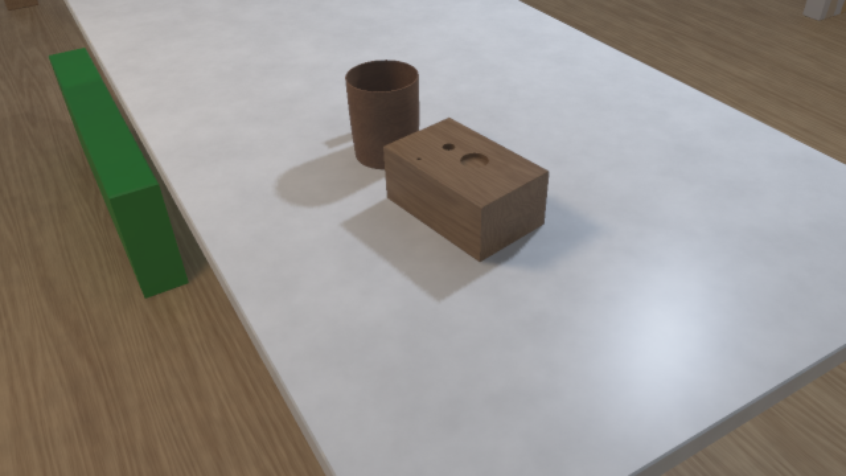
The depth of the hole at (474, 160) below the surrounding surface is 0.6 cm.
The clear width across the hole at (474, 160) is 3.1 cm.
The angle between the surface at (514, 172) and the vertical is 90 deg.
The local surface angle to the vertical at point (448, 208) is 0 deg.
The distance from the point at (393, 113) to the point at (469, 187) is 16.6 cm.
